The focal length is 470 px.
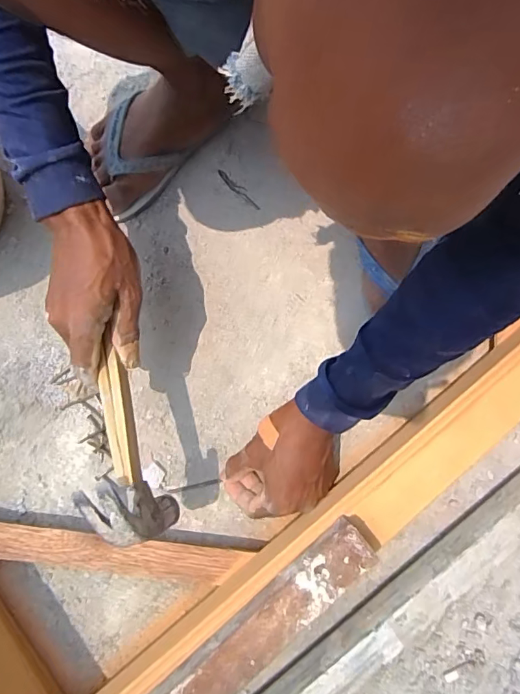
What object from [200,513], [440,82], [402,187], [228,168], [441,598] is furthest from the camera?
[228,168]

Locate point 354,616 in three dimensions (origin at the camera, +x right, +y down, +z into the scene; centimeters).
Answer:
(9.3, 26.3, 45.5)

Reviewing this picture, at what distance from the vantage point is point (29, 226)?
22.17 inches

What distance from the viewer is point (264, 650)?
1.128ft

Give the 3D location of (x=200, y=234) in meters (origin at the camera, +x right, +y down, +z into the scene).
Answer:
(-0.072, -0.136, 0.565)

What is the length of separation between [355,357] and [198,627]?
261 millimetres

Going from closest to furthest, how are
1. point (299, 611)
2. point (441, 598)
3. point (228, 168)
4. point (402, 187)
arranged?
point (402, 187), point (299, 611), point (441, 598), point (228, 168)

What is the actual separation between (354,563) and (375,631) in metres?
0.124

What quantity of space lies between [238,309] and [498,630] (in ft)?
1.419

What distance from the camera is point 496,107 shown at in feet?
0.374

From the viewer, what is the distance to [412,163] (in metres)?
0.130

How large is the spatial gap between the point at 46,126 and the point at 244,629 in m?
0.412

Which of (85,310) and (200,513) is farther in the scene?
(200,513)

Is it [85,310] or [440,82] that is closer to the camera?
[440,82]

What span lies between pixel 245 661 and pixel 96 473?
0.815 ft

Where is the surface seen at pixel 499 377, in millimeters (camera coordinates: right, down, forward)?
(221, 28, 433)

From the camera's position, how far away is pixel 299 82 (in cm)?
13.6

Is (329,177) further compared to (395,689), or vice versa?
(395,689)

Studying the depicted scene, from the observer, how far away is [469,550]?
44.6 centimetres

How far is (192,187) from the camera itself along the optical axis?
57.6cm

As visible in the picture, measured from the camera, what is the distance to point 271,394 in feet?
1.726

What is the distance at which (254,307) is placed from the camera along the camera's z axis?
0.549 meters

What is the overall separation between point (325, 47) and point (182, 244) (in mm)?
458
